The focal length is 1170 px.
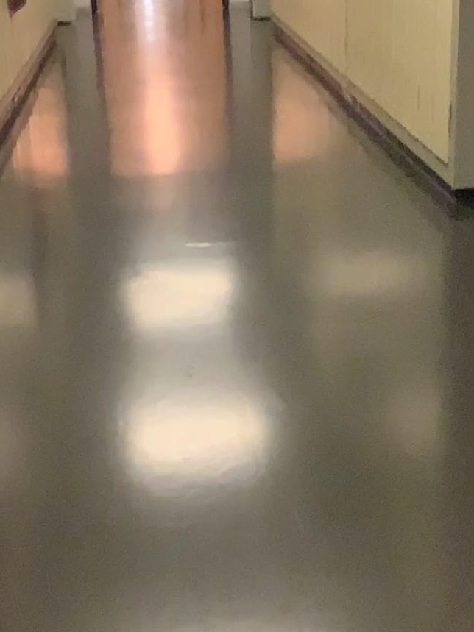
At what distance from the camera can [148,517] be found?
9.25 feet

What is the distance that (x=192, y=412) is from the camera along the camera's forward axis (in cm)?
338

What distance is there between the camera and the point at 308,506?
283 centimetres

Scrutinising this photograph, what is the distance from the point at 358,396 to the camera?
3.44m

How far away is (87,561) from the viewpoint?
2.63 m

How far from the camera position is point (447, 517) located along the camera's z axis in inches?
108
